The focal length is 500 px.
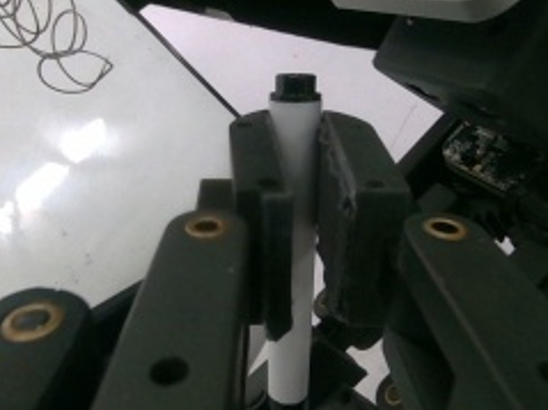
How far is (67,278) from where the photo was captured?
0.195 metres

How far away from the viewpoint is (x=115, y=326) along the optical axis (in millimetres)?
84

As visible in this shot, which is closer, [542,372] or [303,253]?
[542,372]

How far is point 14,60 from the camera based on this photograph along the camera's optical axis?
0.210 m

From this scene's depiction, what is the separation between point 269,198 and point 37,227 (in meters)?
0.144

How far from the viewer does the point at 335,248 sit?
0.311 ft

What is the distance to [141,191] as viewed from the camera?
22.3cm

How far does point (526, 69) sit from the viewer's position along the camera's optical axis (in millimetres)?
113

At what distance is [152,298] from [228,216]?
2.2cm

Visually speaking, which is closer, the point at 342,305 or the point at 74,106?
the point at 342,305

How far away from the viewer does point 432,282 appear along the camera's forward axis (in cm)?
7.0

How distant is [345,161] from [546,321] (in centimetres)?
4.5

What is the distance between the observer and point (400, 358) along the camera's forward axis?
0.084 m

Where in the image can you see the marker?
(299, 227)

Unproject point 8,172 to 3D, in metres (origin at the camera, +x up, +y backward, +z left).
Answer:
(0.013, -0.194, 0.106)

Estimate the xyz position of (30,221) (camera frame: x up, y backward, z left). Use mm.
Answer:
(-6, -194, 96)

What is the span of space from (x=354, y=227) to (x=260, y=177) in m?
0.019

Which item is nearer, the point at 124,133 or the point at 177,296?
the point at 177,296
